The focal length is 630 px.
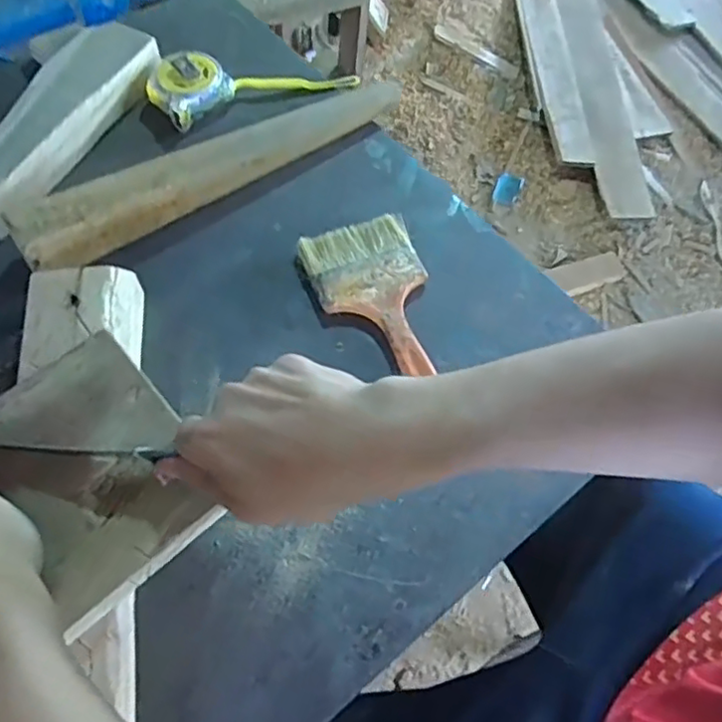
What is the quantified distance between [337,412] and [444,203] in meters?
0.325

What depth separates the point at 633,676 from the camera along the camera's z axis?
0.432 metres

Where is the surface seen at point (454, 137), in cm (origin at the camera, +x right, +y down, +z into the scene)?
(26.0, -61.9, 174.0)

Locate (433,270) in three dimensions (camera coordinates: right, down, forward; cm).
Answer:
(6.0, -7.5, 52.4)

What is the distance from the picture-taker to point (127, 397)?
0.390 m

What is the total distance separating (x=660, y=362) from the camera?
295 mm

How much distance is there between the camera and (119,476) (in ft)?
1.215

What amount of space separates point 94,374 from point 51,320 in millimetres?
73

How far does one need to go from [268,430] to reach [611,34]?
6.906 ft

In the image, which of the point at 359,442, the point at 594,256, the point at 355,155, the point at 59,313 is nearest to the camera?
the point at 359,442

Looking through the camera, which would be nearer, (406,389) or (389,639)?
(406,389)

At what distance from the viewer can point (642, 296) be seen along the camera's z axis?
1477mm

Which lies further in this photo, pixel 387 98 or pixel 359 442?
pixel 387 98

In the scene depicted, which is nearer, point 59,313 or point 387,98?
point 59,313

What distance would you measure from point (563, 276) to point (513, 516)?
1.156 metres

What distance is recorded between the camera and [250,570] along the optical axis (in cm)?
40.3

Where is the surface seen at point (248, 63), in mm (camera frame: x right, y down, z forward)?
(-122, -323, 680)

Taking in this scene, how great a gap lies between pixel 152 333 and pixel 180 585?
191 mm

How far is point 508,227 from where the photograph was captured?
1591mm

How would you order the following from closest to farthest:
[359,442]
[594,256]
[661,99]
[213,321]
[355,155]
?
[359,442]
[213,321]
[355,155]
[594,256]
[661,99]

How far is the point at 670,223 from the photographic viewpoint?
1.595 metres

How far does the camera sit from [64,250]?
1.552ft

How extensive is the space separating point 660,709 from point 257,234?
0.447 meters
